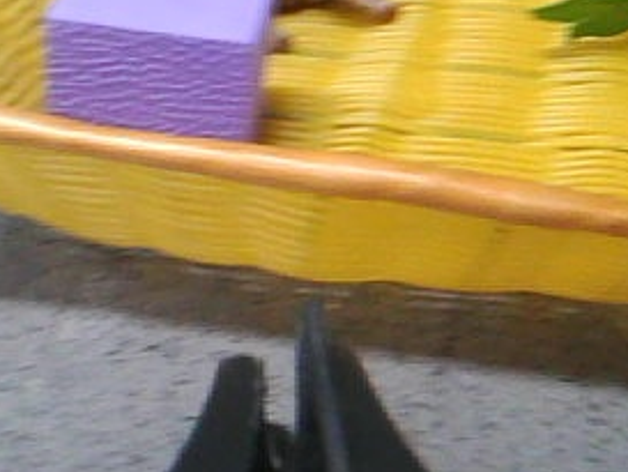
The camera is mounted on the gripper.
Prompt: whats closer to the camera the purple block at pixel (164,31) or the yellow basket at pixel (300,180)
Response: the yellow basket

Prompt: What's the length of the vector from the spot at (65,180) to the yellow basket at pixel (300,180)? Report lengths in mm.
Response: 65 mm

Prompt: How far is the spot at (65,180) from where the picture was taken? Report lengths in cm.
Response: 29 cm

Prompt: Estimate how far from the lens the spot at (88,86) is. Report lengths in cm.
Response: 32 cm

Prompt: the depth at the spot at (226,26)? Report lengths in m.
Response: 0.31 m

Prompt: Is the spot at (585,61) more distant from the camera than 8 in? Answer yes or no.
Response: yes

